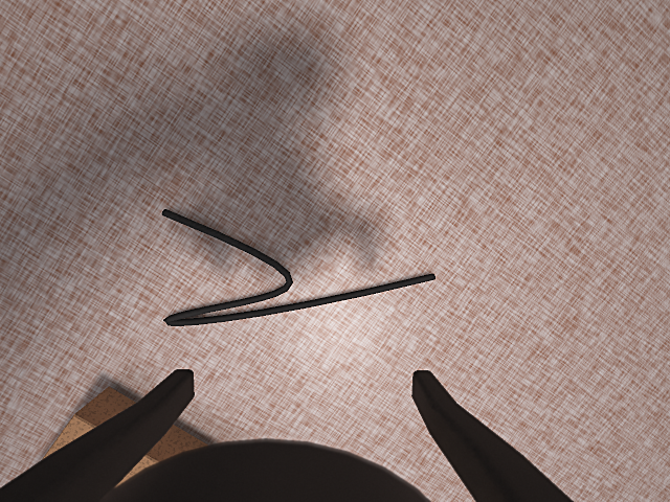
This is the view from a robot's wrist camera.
**Are my finger tips less than 50 cm off from pixel [520, 58]? Yes or no?**
Yes

**Are my finger tips less than 15 cm off from pixel [505, 8]? Yes or no?**
No

**Are my finger tips less than 70 cm off from pixel [668, 432]? Yes or no?**
Yes

